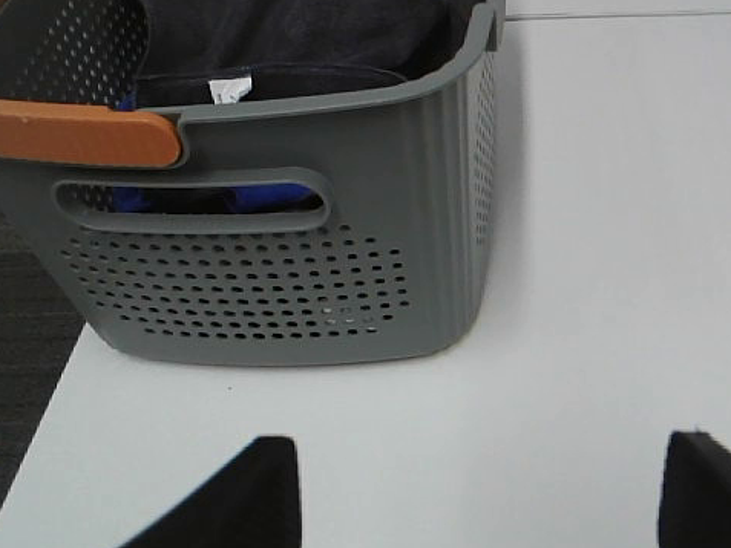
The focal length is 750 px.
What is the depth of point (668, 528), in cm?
11.7
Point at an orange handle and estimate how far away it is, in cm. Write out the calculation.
Position in the image: (83, 130)
Endpoints: (84, 163), (87, 104)
Size in pixels = √((87 - 84)² + (163 - 104)²) = 59 px
Physical size ≈ 2.4 cm
Distance from the camera = focal length · physical size / size in pixels = 750 · 2.4 / 59 = 30.5 cm
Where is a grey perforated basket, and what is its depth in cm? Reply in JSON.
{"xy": [299, 262], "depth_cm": 36.7}
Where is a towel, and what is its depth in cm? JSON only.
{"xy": [284, 25], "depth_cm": 51.4}
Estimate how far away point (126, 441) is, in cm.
41.9
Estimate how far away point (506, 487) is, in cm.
39.0
